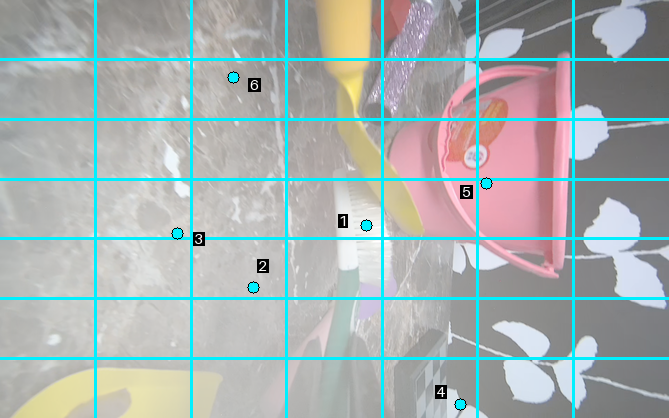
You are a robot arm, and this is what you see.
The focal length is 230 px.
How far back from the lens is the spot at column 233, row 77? 173 mm
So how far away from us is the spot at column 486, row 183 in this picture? 228 mm
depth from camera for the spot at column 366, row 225 126 mm
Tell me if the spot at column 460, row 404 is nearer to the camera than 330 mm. no
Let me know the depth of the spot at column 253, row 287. 188 mm
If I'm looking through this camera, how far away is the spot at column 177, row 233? 149 mm
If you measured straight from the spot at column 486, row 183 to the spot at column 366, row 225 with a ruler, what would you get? 171 mm
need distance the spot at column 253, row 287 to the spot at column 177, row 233 67 mm
